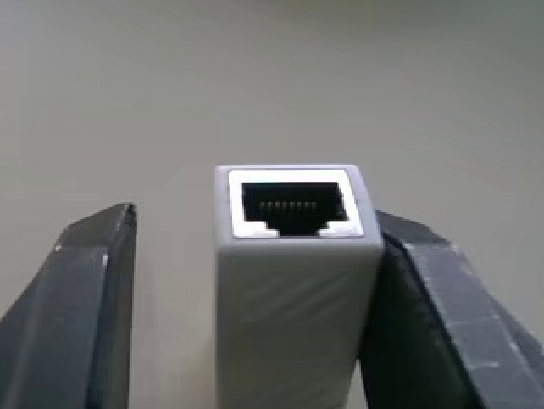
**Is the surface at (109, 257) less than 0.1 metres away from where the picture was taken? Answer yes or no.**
Yes.

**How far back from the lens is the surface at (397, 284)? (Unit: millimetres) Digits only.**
82

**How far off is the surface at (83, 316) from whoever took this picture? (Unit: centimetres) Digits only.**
7.1

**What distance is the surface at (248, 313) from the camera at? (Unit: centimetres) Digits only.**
9.1

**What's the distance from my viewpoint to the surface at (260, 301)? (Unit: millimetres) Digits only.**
89

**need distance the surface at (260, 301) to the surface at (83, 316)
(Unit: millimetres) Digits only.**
26

